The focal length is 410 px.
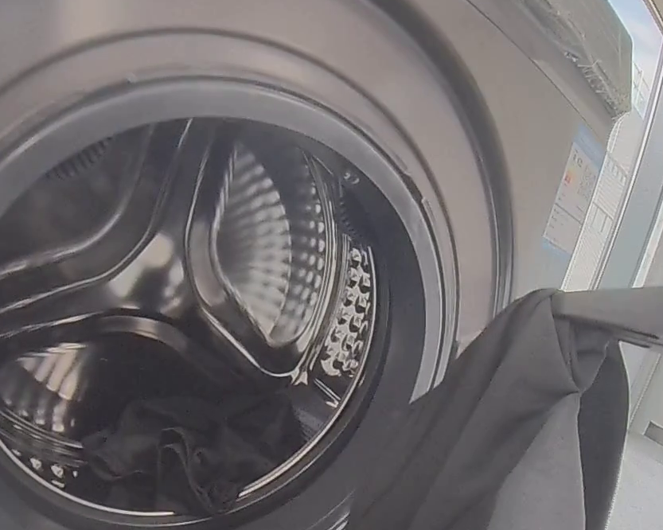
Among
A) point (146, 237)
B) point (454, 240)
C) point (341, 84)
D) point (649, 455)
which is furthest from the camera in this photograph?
point (649, 455)

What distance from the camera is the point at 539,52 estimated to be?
0.267m

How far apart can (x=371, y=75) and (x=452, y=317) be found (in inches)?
6.83

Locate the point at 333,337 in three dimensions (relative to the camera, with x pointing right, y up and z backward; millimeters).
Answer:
(2, -100, -574)

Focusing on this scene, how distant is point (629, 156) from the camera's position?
1638 millimetres

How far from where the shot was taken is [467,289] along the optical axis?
30.3cm

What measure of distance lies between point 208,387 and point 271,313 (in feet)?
0.435

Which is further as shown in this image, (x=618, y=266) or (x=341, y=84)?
(x=618, y=266)

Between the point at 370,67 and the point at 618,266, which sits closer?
the point at 370,67

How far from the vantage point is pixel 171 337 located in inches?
18.89

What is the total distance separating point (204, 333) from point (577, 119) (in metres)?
0.455

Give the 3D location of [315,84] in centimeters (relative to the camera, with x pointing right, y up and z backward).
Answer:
(-0.9, 9.1, -20.9)

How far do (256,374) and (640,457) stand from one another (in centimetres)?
193.9

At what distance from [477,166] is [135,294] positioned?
0.374 m

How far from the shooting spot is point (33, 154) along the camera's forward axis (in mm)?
150

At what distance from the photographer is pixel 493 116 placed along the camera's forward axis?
0.263 metres

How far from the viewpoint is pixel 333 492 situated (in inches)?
11.68

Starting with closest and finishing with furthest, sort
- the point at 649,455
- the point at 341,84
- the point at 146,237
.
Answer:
the point at 341,84 < the point at 146,237 < the point at 649,455

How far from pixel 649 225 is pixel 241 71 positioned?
2087mm

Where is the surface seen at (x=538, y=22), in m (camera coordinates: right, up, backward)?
(0.133, 0.175, -0.256)

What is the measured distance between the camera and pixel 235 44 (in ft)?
0.612

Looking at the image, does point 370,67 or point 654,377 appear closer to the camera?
point 370,67

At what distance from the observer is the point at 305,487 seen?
0.319 metres
